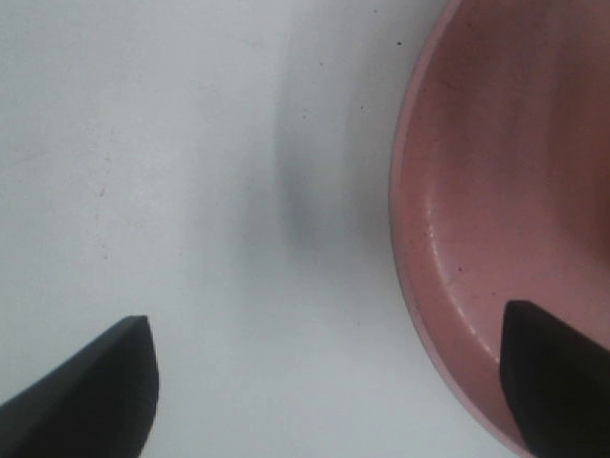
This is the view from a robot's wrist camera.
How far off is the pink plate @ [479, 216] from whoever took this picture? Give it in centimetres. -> I'd say 18.7 cm.
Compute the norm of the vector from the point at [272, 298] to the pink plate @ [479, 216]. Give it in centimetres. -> Close to 8.0 cm.
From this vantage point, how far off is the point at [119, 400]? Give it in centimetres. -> Roughly 10.2 cm.
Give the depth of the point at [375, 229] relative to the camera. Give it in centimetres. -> That's 19.3 cm.
